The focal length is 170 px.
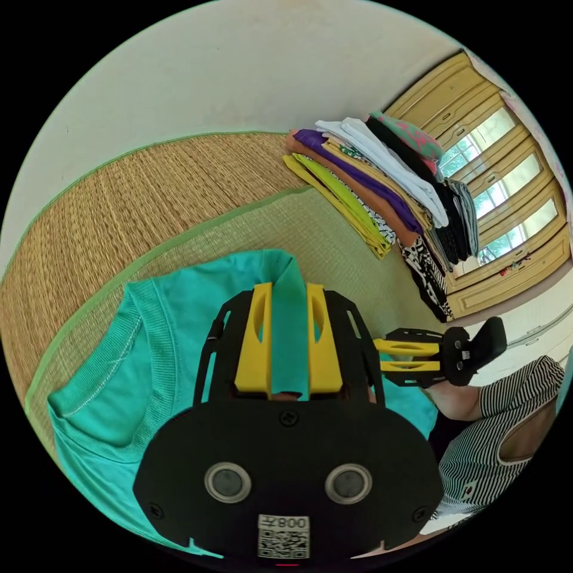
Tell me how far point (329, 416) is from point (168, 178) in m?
0.395

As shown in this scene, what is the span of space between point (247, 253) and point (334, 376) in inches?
8.46

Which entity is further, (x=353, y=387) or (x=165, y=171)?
(x=165, y=171)

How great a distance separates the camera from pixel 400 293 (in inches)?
17.78

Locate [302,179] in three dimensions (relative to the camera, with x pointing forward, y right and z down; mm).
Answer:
(418, 35, -319)

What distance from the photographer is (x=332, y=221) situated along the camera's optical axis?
39.7 cm

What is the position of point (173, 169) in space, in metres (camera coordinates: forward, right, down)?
(0.231, -0.233, -0.244)

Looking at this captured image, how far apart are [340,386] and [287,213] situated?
0.334 m

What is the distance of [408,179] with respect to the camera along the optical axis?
29.2 cm

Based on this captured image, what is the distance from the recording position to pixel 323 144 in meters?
0.331

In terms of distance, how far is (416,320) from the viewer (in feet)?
1.500

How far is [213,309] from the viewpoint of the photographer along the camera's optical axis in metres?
0.197

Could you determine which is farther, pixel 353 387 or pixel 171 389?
pixel 171 389

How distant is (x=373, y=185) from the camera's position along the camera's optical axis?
1.136 feet

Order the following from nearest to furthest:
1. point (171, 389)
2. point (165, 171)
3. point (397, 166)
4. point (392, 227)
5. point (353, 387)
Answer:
point (353, 387), point (171, 389), point (165, 171), point (397, 166), point (392, 227)

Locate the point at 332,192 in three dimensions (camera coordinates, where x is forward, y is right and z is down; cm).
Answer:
(42.3, 12.2, -28.3)

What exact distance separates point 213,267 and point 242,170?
0.266 metres

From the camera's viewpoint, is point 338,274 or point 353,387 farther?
point 338,274

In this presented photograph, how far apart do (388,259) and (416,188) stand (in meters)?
0.244

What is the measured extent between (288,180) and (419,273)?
1.889 feet

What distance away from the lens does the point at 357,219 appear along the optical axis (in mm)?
428

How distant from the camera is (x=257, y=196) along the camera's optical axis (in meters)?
0.312

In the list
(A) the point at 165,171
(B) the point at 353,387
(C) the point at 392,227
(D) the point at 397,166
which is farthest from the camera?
(C) the point at 392,227
